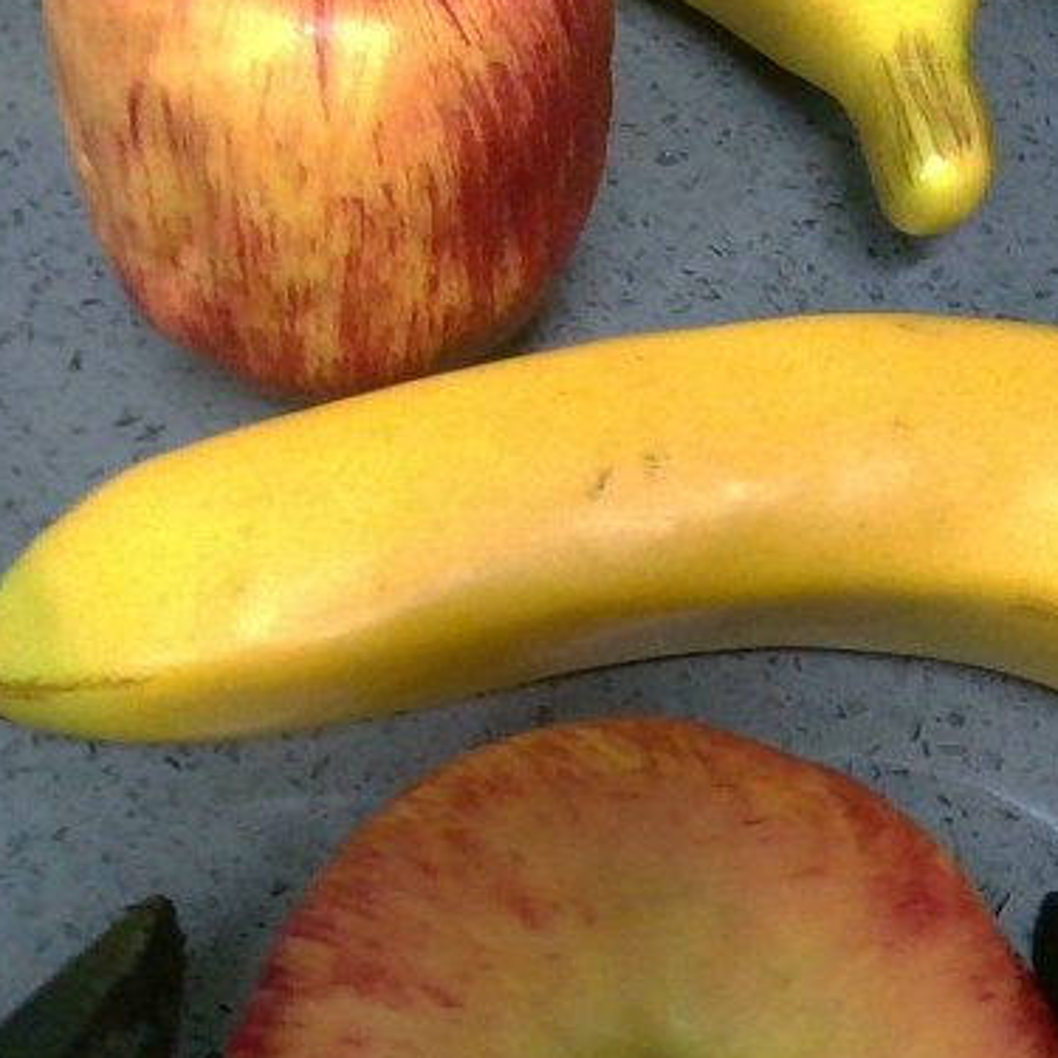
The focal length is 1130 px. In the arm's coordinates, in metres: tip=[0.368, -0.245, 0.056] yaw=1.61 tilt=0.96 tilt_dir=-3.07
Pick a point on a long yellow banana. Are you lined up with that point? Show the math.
Long yellow banana: at (712, 526)
Going straight down, the gripper lands at: (582, 916)
Offset right in the image ~ 0.014 m
Offset up in the image ~ 0.040 m
Image right, in the arm's axes = (cos(yaw), sin(yaw)) = (cos(1.61), sin(1.61)) = (-0.039, 0.999)
Image up, in the arm's axes = (-sin(yaw), cos(yaw)) = (-0.999, -0.039)
Move = offset right * image right + offset up * image up = 0.014 * (-0.039, 0.999) + 0.040 * (-0.999, -0.039) = (-0.041, 0.012) m
Goal = tip + move = (0.368, -0.245) + (-0.041, 0.012) = (0.327, -0.233) m
Distance to move = sqrt((-0.041)**2 + 0.012**2) = 0.043 m
Lined up (within 0.02 m)? 0.043 >= 0.02, so no
